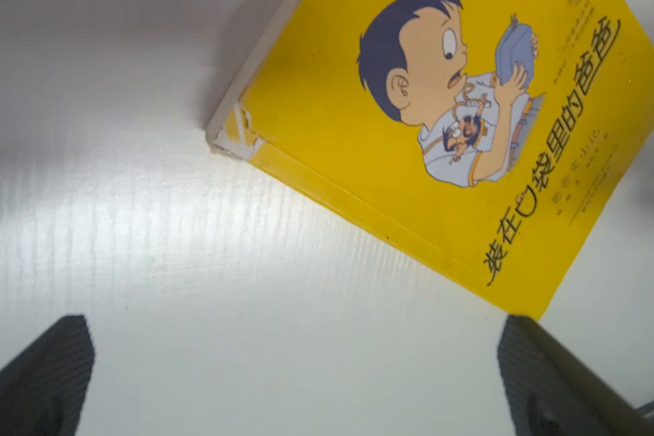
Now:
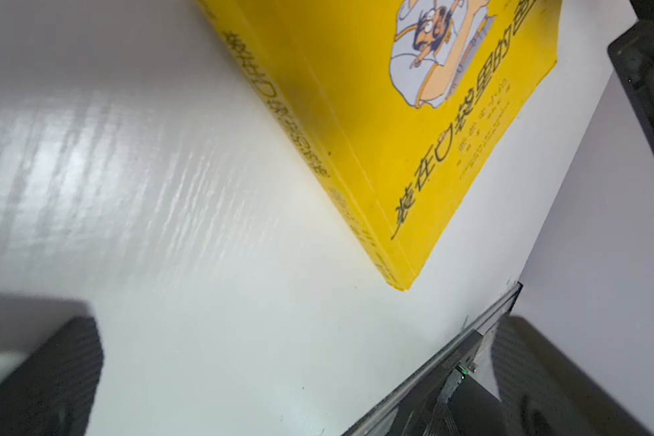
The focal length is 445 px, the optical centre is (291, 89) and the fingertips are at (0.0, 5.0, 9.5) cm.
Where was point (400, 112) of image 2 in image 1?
[454, 195]
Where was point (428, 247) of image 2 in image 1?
[552, 285]
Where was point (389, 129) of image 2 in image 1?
[447, 209]
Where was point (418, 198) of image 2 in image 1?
[511, 249]
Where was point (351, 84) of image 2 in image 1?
[392, 193]
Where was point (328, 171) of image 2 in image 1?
[399, 249]
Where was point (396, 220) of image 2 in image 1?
[488, 270]
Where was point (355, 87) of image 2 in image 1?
[396, 194]
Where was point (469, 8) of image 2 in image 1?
[501, 104]
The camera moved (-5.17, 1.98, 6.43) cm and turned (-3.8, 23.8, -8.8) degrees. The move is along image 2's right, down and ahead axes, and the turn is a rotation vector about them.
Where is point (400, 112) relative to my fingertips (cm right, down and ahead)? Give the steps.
In image 1: (454, 195)
Lens distortion: small
Without the rotation = (454, 195) rotated by (3.8, -23.8, 8.8) degrees = (248, 168)
Shift in x = 248 - 400 = -152 px
Pixels from centre = 248 - 291 = -43 px
Depth = (focal length * move right - pixels from centre * move ahead) / shift = (445 * (-5.17) - (-43) * 6.43) / (-152) = (-2300.65 - (-276.49)) / (-152) = -2024.16 / (-152) = 13.3 cm
Right of the camera = (x - centre x) * depth / focal length = (400 - 291) * 13.3 / 445 = 3.3 cm
Down from the camera = (y - centre y) * depth / focal length = (112 - 89) * 13.3 / 445 = 0.7 cm
From the fingertips = (right, down, depth) - fingertips = (3.3, 0.7, 13.3) - (0.0, 5.0, 9.5) = (3.3, -4.3, 3.8) cm
Between the fingers? no
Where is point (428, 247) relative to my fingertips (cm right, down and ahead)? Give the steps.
In image 1: (552, 285)
Lens distortion: small
Without the rotation = (552, 285) rotated by (3.8, -23.8, 8.8) degrees = (315, 249)
Shift in x = 315 - 428 = -113 px
Pixels from centre = 315 - 291 = 24 px
Depth = (focal length * move right - pixels from centre * move ahead) / shift = (445 * (-5.17) - 24 * 6.43) / (-113) = (-2300.65 - 154.32) / (-113) = -2454.97 / (-113) = 21.7 cm
Right of the camera: about 6.7 cm
Down from the camera: about 7.3 cm
From the fingertips = (right, down, depth) - fingertips = (6.7, 7.3, 21.7) - (0.0, 5.0, 9.5) = (6.7, 2.3, 12.2) cm
Between the fingers? no
